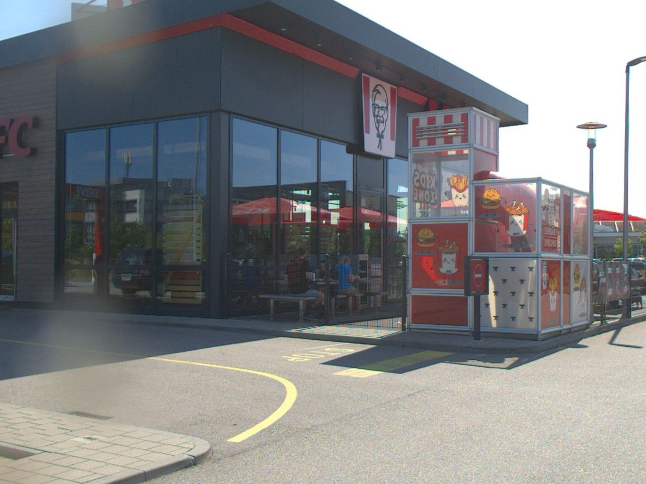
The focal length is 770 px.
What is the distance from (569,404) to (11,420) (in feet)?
17.1

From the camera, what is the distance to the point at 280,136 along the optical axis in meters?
17.7

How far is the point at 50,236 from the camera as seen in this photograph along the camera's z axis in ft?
61.9

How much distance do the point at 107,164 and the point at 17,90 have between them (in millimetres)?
3722

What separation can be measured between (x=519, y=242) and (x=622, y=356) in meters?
2.44

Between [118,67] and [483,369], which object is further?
[118,67]

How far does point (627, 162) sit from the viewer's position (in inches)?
716

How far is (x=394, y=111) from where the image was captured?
854 inches

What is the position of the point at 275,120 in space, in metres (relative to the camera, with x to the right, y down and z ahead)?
(-1.06, -2.60, 17.43)

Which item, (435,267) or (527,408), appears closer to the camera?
(527,408)

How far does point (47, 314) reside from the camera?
57.6ft

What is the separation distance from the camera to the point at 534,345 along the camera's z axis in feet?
38.2

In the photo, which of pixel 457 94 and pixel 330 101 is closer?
pixel 330 101

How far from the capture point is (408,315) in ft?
44.9

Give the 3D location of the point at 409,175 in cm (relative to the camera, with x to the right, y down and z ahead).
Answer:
(153, -113, 1370)

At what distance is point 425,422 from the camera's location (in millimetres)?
6896

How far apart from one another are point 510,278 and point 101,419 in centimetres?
773

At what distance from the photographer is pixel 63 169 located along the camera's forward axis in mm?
18970

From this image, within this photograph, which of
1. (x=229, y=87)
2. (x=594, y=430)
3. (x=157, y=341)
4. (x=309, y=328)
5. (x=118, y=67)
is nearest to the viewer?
(x=594, y=430)

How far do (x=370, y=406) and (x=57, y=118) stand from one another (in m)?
13.7

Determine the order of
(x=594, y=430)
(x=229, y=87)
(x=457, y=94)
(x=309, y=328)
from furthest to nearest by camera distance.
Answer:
(x=457, y=94) → (x=229, y=87) → (x=309, y=328) → (x=594, y=430)

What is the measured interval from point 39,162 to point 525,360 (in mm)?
13275

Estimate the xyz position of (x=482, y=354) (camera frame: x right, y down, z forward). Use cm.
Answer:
(237, 159, 1136)
